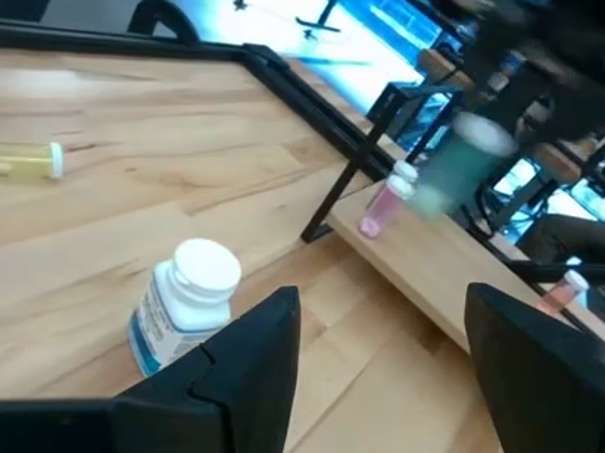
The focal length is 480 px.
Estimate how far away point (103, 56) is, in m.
0.535
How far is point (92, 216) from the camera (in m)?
0.361
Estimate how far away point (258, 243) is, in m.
0.444
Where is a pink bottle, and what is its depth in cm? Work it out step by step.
Pixel: (379, 216)
Endpoints: (365, 236), (405, 179)
Size in pixels = sqrt((405 - 365)^2 + (236 - 179)^2) = 70 px
Actual size ≈ 6.7 cm
Depth = focal length * actual size / size in pixels = 480 * 6.7 / 70 = 45.9 cm
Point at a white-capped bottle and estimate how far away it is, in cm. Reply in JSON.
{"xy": [181, 314], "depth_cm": 26.3}
